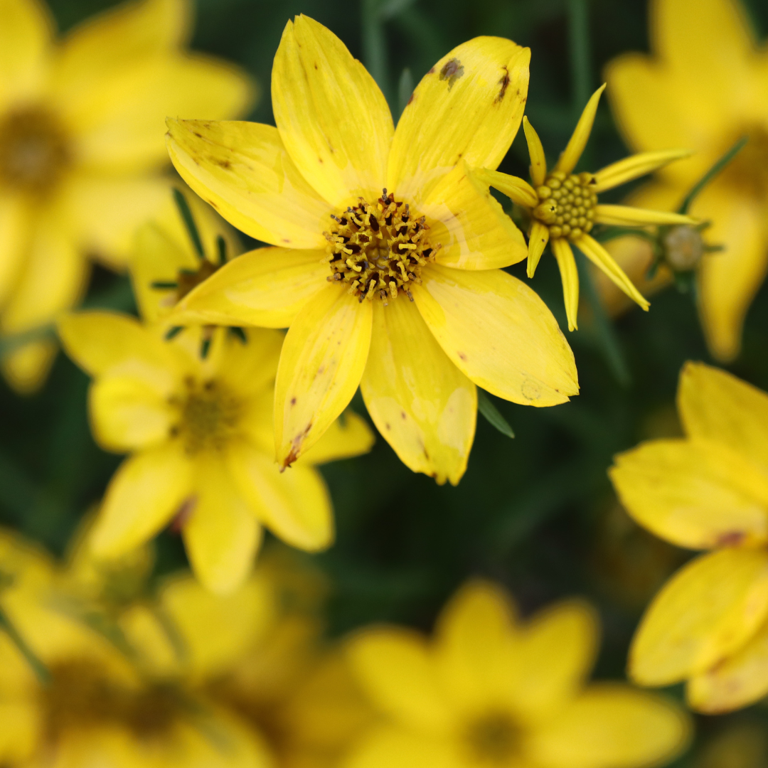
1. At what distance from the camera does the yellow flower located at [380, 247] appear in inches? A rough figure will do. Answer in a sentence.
I'd estimate 5 inches.
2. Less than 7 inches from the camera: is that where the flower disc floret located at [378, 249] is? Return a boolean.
True
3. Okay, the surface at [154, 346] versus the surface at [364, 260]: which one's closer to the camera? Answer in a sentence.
The surface at [364, 260] is the nearer one.
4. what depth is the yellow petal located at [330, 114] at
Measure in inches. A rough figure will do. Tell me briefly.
5 inches, roughly.
